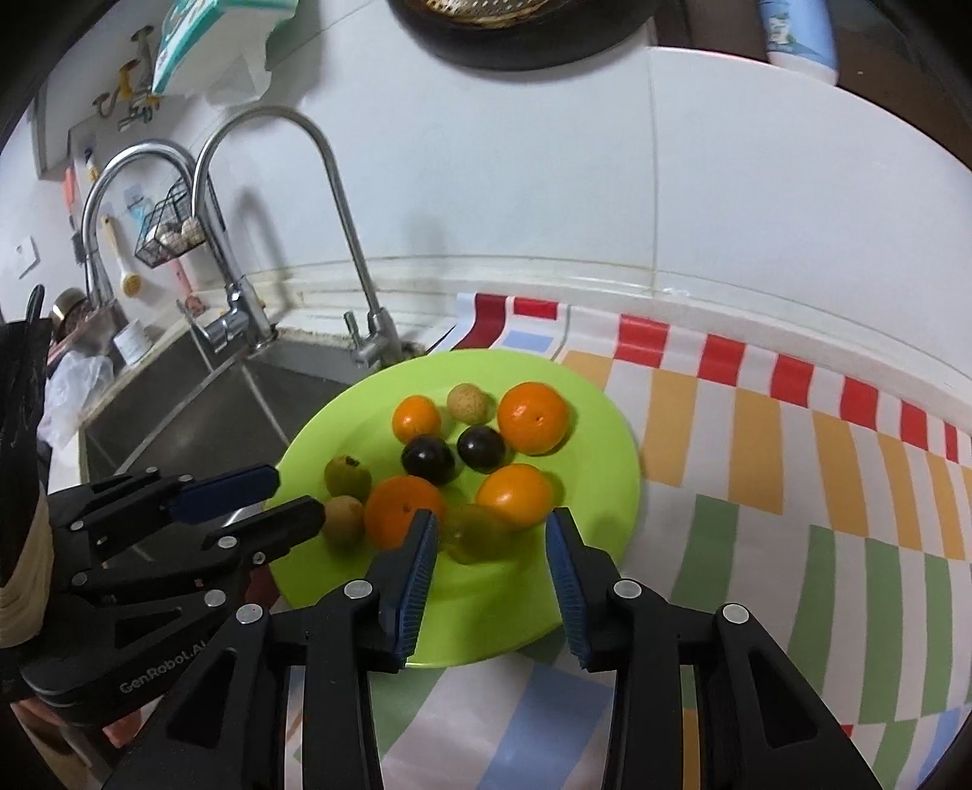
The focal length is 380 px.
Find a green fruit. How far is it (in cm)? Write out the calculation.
Location: (474, 536)
Opposite edges: (472, 503), (480, 561)
Size in pixels = √((480 - 472)² + (561 - 503)²) = 59 px
Physical size ≈ 2.7 cm
Depth = focal length · physical size / size in pixels = 380 · 2.7 / 59 = 17.4 cm
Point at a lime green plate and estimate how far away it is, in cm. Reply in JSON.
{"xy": [484, 610], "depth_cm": 14.7}
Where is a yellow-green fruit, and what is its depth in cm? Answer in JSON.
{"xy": [342, 530], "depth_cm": 17.7}
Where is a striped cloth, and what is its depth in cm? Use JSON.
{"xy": [801, 494], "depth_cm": 16.6}
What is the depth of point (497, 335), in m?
0.33
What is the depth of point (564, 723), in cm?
11.4
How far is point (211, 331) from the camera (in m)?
0.38
